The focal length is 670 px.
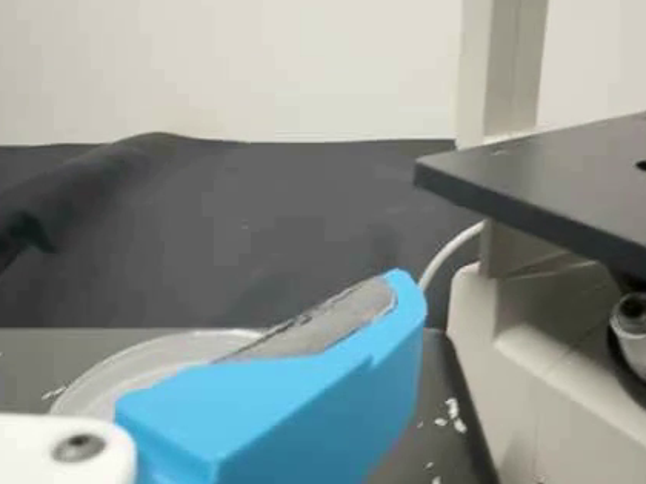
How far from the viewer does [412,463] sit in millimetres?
204

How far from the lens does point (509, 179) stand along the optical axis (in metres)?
0.278

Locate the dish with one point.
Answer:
[134, 378]

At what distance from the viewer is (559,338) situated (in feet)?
1.076

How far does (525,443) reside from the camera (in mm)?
322

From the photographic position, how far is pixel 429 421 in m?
0.220

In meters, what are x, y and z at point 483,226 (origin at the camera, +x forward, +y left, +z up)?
(0.331, -0.079, 0.008)

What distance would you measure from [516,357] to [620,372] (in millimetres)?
53

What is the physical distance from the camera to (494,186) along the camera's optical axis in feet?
0.873

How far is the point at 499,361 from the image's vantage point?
0.335 meters

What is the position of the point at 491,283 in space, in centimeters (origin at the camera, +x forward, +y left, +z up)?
(33.9, -8.5, -2.1)

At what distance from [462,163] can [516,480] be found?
15.4cm

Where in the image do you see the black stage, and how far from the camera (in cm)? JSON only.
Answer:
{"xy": [631, 197], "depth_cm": 25.1}

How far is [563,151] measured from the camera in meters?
0.321

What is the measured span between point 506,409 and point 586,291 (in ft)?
0.253
